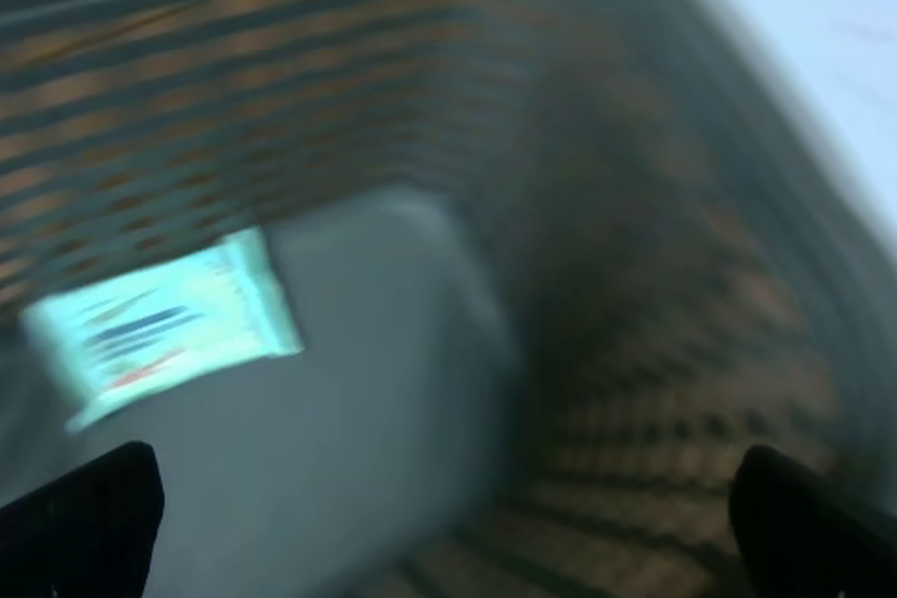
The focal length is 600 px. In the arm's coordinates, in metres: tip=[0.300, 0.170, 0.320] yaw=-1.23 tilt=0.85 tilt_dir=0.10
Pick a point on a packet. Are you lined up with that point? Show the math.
Packet: pixel (182, 319)
Spot straight below the gripper: (312, 490)
Error right in the picture ≈ -0.085 m
Error up in the picture ≈ 0.095 m
Picture right, in the arm's axes = (cos(yaw), sin(yaw)) = (cos(-1.23), sin(-1.23)) = (0.334, -0.942)
Picture up, in the arm's axes = (-sin(yaw), cos(yaw)) = (0.942, 0.334)
Move = error right × picture right + error up × picture up = -0.085 × (0.334, -0.942) + 0.095 × (0.942, 0.334) = (0.061, 0.112) m
New position = tip + move = (0.300, 0.170) + (0.061, 0.112) = (0.361, 0.282) m
Length of the move = √(0.061² + 0.112²) = 0.128 m
Lined up (within 0.02 m)? 0.128 ≥ 0.02, so no
